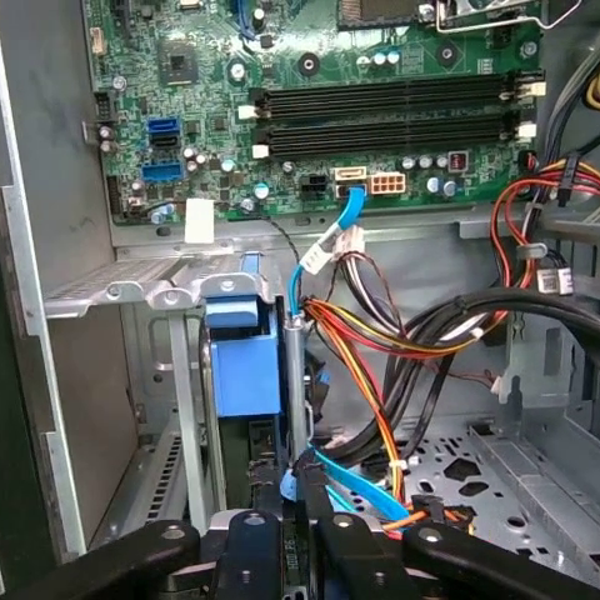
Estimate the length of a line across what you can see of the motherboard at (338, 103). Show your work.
Real size ≈ 24.1 cm
Opposite edges: (98, 112), (536, 96)
Size in pixels = √((536 - 98)² + (112 - 96)²) = 438 px
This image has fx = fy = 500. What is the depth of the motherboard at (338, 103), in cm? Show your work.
Distance = focal length · real size / size in pixels = 500 · 24.1 / 438 = 27.5 cm
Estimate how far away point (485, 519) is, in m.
0.247
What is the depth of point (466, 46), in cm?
27.2
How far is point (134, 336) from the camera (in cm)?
32.7
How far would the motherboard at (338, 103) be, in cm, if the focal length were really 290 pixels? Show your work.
Distance = focal length · real size / size in pixels = 290 · 24.1 / 438 = 16.0 cm
